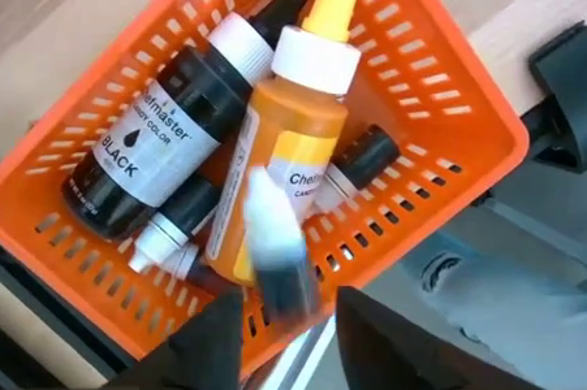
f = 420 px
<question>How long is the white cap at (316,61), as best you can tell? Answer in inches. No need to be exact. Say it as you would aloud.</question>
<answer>One inch</answer>
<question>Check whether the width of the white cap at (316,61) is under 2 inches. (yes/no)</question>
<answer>Yes</answer>
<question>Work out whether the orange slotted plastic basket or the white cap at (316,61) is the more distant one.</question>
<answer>The orange slotted plastic basket</answer>
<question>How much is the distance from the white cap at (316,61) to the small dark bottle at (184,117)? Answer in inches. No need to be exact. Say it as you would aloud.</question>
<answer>Two inches</answer>
